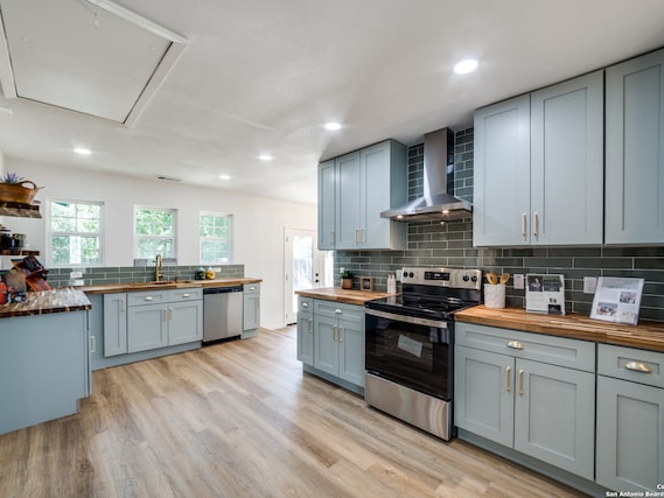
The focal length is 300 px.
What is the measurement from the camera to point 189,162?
3.65 metres

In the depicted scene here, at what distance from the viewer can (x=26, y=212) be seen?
262cm

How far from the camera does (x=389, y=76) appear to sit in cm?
188

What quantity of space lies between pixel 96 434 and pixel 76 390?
51 centimetres

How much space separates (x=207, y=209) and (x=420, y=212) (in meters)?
3.83

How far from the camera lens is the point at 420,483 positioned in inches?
70.7

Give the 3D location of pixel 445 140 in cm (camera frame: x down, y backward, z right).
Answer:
(-95, -266, 99)

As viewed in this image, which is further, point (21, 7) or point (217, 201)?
point (217, 201)

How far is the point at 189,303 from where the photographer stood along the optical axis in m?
4.25

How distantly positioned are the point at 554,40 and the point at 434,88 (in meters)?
0.65

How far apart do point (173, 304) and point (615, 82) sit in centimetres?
476

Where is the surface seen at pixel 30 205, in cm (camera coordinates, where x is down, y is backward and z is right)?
(-36, -256, -253)

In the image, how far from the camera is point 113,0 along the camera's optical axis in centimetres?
131

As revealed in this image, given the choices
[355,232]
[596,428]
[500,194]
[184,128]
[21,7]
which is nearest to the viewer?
[21,7]

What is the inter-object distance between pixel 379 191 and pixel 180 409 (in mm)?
2684

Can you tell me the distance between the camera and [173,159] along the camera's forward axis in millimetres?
3511

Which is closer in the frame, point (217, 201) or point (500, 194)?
point (500, 194)

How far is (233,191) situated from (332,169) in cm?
253

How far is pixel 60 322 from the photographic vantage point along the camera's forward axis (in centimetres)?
248

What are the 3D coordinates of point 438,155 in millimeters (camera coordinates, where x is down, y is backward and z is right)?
(-826, -2691, 939)

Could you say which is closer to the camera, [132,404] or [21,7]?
[21,7]

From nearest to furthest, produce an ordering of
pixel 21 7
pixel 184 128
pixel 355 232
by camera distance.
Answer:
pixel 21 7 < pixel 184 128 < pixel 355 232

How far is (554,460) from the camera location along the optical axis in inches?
69.2
